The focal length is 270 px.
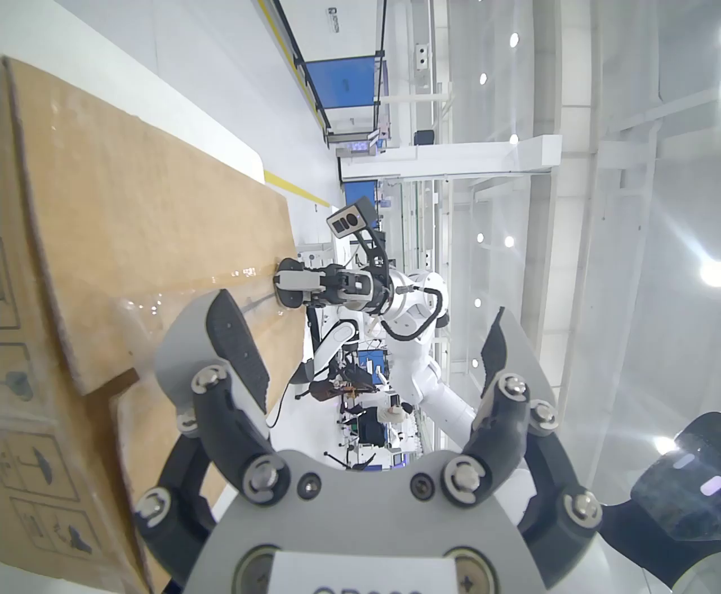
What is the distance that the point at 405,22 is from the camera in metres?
4.717

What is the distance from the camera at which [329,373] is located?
283.5 centimetres

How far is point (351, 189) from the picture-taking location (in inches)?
251.22

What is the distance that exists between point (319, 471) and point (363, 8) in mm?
3756

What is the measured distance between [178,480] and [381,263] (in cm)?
34.7

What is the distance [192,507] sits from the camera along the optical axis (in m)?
0.064

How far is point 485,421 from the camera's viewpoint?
0.241ft

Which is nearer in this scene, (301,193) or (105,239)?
(105,239)

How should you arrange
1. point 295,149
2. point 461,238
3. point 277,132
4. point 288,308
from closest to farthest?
point 288,308 → point 277,132 → point 295,149 → point 461,238

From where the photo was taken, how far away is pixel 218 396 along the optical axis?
71 millimetres

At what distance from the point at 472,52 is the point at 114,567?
7359 mm

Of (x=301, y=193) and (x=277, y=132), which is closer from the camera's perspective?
(x=277, y=132)

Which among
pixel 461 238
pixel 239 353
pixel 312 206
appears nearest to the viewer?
pixel 239 353

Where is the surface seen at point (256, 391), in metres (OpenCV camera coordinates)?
(-0.038, 0.032, 0.090)

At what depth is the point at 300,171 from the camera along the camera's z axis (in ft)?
11.133

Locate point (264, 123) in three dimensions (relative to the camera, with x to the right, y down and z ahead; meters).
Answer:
(-0.932, -1.569, 2.360)

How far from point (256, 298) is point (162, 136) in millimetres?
141

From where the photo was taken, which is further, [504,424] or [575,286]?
[575,286]

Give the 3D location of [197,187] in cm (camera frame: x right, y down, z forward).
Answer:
(-11.1, -7.2, 17.1)

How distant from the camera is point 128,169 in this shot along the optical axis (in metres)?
0.117

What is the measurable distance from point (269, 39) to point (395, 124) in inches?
149.48

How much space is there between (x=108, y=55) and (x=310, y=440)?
3615mm

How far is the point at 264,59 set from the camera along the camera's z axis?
2.335 m
